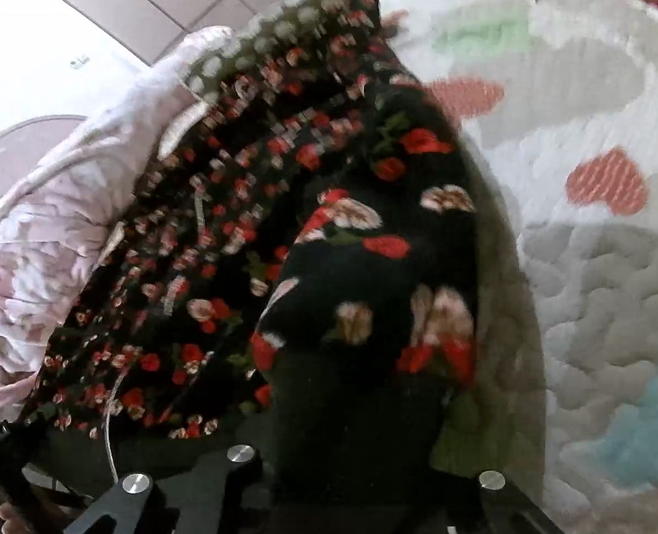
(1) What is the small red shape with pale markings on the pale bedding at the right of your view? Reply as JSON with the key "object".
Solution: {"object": "heart"}
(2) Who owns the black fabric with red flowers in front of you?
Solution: Can't tell from the photo
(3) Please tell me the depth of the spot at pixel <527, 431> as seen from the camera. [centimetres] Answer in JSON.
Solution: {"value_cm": 9.5}
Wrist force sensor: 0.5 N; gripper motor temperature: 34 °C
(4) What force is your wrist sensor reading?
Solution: 0.5 N
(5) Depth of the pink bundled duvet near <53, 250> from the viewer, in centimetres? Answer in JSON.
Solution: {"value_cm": 56.0}
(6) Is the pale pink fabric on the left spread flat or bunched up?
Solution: Bunched up
